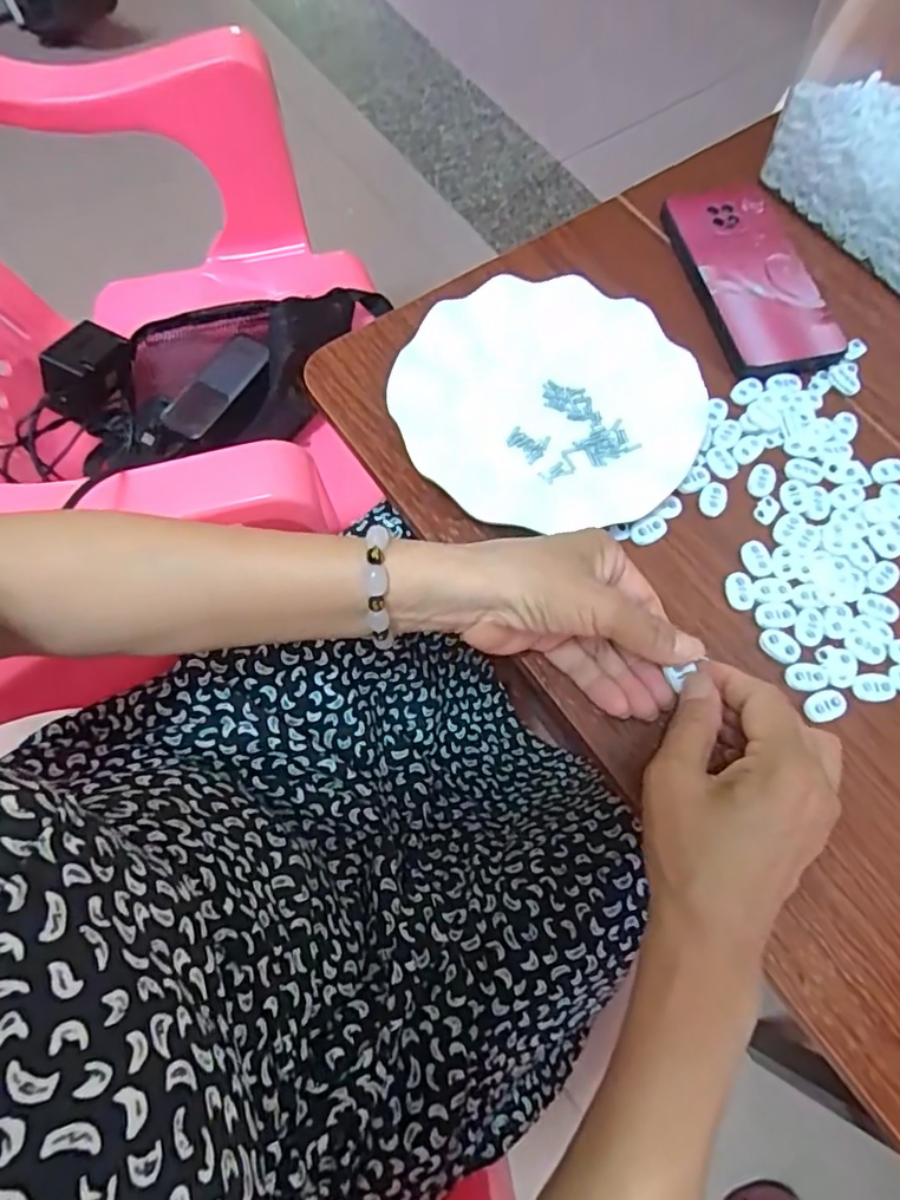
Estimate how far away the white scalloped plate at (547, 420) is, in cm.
41.6
